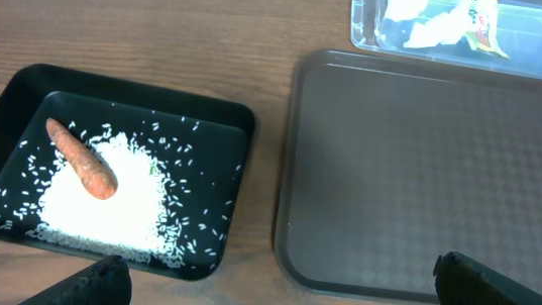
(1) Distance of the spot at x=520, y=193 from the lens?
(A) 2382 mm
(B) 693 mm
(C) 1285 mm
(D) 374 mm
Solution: (D)
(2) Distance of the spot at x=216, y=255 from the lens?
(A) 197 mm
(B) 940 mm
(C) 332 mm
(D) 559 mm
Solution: (C)
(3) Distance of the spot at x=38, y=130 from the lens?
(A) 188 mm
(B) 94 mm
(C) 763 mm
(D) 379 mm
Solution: (D)
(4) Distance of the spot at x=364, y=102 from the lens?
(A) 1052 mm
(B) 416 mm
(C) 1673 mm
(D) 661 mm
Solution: (B)
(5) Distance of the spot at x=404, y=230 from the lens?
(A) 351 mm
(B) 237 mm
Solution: (A)
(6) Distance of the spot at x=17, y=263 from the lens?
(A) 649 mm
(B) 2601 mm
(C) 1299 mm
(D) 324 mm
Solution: (D)
